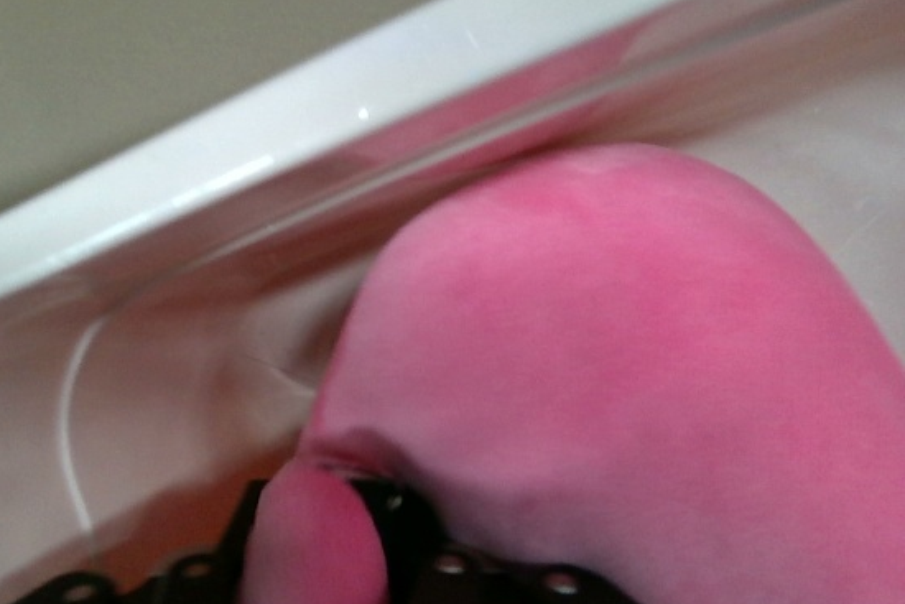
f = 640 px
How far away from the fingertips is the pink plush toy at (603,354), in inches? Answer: around 3.0 in
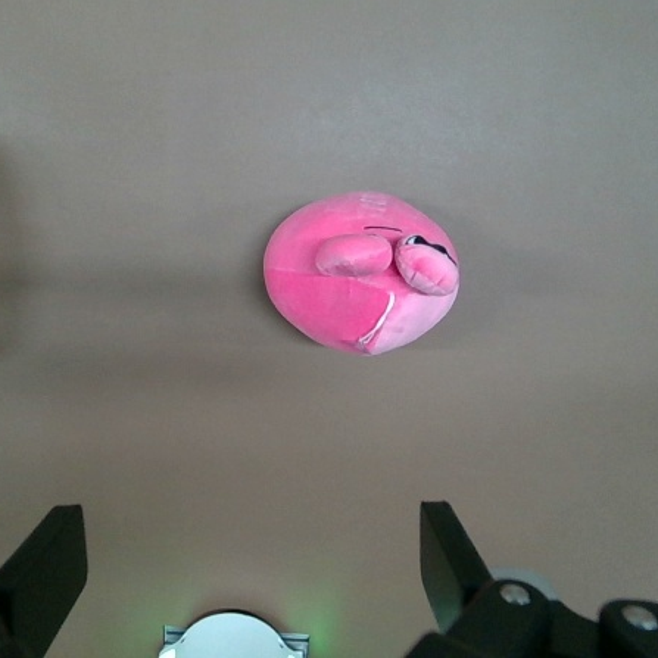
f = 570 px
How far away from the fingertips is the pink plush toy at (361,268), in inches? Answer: around 11.8 in
